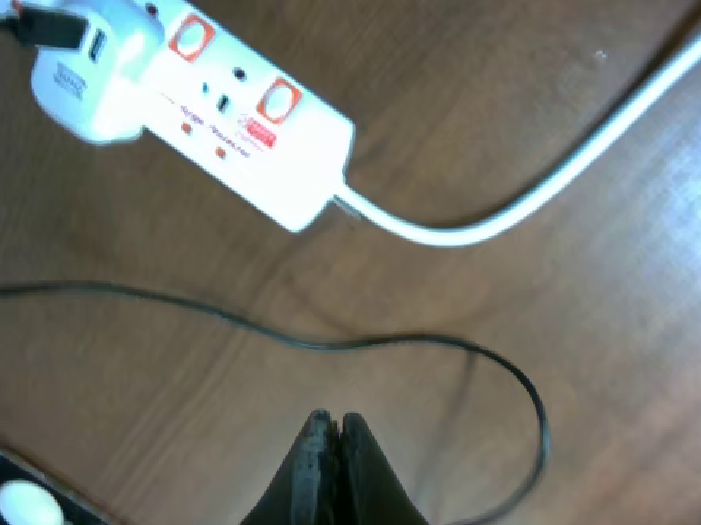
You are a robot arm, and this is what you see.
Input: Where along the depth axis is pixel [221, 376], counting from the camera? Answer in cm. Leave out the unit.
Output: 32
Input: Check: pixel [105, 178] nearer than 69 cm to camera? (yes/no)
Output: Yes.
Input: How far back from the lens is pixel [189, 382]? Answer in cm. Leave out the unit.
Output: 32
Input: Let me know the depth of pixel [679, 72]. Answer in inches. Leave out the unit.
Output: 9
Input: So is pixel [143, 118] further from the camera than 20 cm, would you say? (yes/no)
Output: Yes.
